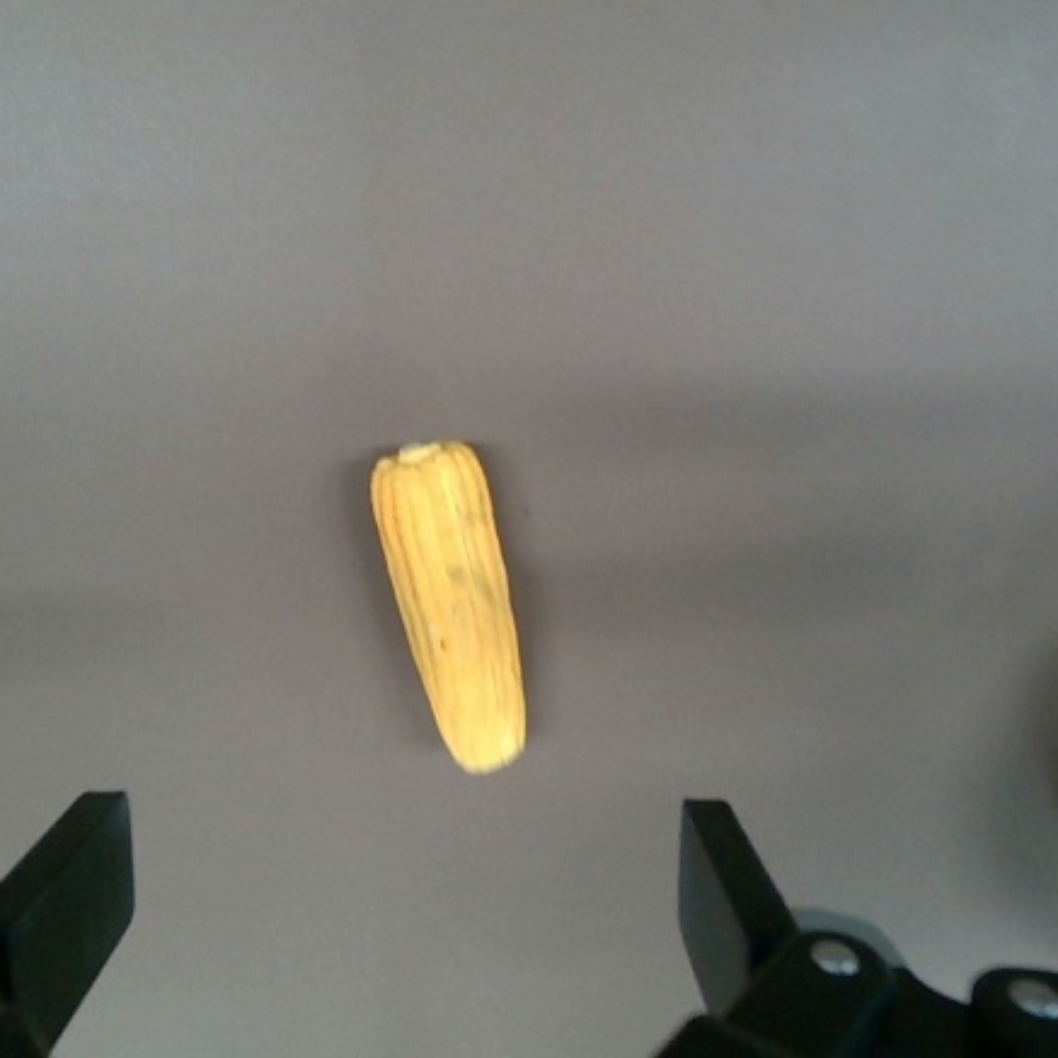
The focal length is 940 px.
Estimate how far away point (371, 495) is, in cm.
41.1
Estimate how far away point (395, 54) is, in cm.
39.3
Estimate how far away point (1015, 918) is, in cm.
51.9
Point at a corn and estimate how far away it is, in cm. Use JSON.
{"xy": [429, 490], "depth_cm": 39.6}
